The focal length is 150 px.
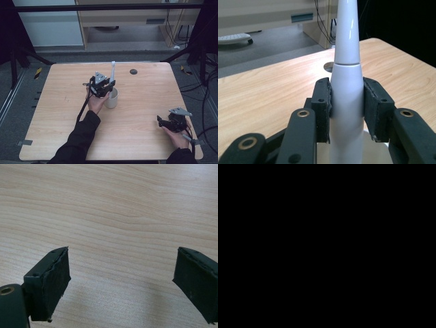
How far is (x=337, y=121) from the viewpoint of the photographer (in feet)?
0.305

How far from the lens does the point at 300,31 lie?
205.6 cm

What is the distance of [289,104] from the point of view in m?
0.282

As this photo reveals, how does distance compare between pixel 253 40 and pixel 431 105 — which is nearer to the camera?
pixel 431 105

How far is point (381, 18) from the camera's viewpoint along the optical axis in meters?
1.207

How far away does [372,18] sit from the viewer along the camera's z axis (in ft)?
4.235

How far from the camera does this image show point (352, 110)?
91mm

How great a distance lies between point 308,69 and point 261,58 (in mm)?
1291

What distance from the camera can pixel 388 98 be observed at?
0.251 feet

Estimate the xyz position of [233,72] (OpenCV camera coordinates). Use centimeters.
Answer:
(-81.8, -8.0, 130.4)

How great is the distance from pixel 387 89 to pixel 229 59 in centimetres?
158.3

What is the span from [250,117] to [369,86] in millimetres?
235

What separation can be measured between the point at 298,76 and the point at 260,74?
0.088 meters

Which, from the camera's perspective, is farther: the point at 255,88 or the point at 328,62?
the point at 328,62

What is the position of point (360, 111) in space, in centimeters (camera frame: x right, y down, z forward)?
(2.2, 1.9, 9.4)

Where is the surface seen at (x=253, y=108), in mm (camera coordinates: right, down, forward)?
(-134, 49, 270)

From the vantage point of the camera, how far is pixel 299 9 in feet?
4.273

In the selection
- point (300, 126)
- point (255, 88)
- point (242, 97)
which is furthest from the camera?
point (255, 88)

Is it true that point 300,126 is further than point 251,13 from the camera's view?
No

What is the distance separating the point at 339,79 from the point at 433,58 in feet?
3.668

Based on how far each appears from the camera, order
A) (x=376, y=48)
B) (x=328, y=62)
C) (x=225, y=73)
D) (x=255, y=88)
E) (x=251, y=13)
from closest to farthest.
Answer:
(x=255, y=88)
(x=328, y=62)
(x=376, y=48)
(x=251, y=13)
(x=225, y=73)

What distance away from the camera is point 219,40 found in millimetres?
1490

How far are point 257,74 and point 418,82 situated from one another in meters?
0.383
